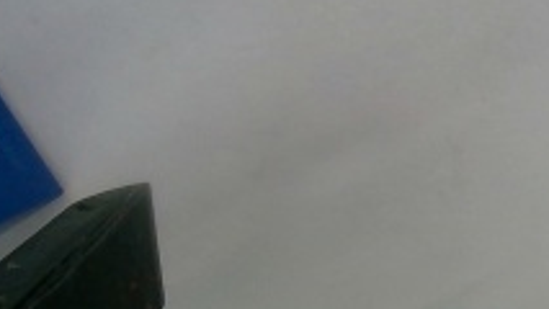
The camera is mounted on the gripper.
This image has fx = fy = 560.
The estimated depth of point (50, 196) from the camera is nineteen centimetres.
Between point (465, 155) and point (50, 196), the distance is fourteen centimetres.
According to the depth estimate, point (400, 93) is twenty centimetres from the camera.
